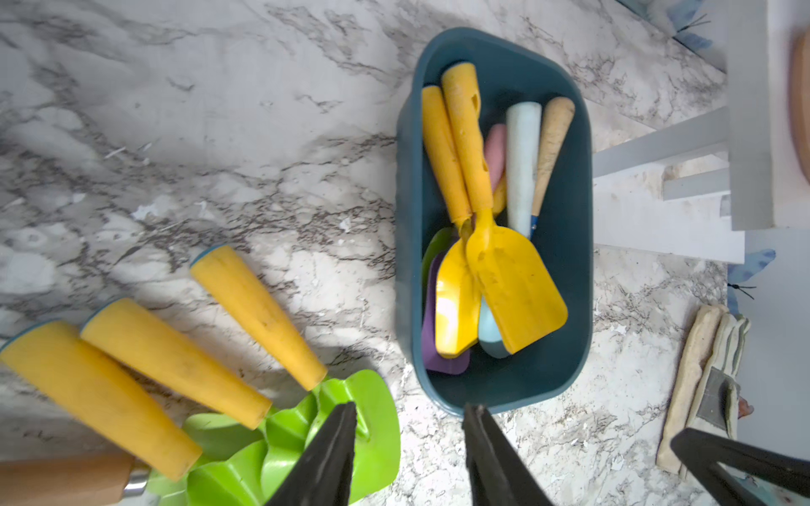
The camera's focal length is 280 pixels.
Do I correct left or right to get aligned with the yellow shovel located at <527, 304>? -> right
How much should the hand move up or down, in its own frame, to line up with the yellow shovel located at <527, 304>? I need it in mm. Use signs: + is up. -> -35
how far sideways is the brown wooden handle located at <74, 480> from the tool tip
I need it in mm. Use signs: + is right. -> -167
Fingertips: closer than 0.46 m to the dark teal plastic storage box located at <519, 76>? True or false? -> True.
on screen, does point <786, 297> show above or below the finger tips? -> Above.
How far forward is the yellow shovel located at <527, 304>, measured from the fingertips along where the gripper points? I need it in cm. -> 11.0
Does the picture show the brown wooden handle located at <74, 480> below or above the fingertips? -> Below.
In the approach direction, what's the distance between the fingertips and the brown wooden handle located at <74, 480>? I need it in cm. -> 1.7
